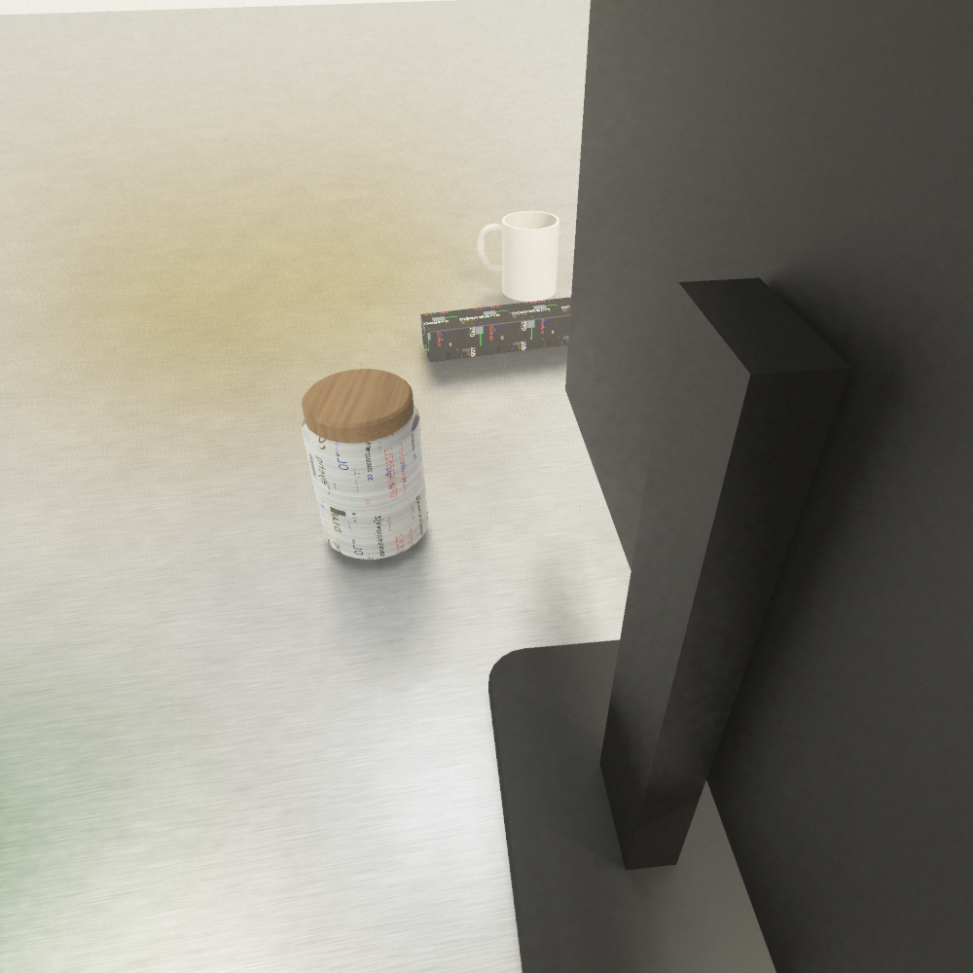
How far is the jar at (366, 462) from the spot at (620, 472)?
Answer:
Estimated: 16.5 cm.
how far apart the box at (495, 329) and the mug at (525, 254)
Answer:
I get 14.2 cm.
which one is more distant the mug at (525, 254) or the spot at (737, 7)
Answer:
I'd go with the mug at (525, 254).
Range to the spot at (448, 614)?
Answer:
Looks like 47.5 cm.
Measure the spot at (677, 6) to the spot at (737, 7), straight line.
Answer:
5.7 cm or so.
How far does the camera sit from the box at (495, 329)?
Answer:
I'd estimate 74.1 cm.
